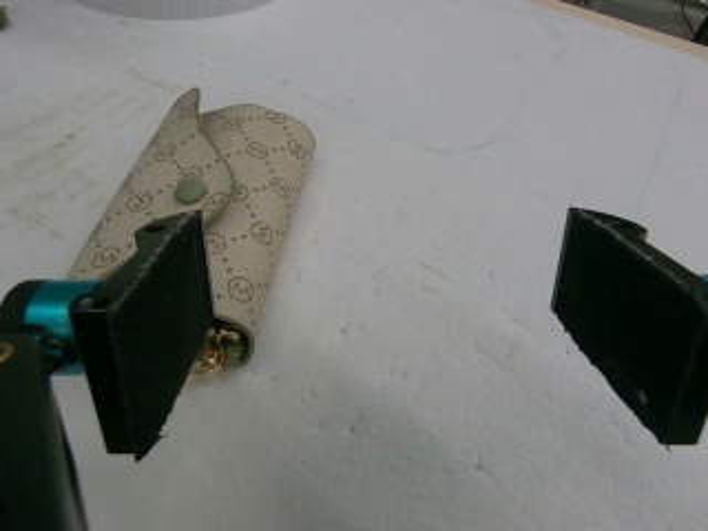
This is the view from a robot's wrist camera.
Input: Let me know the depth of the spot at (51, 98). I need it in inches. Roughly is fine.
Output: Relative to the camera, the spot at (51, 98) sits at a depth of 9 inches.
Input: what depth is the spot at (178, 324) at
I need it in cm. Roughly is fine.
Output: Measured from the camera, the spot at (178, 324) is 9 centimeters away.
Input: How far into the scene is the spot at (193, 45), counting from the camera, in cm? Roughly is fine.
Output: The z-distance from the camera to the spot at (193, 45) is 28 centimeters.
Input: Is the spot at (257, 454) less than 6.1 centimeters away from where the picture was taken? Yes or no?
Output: No.
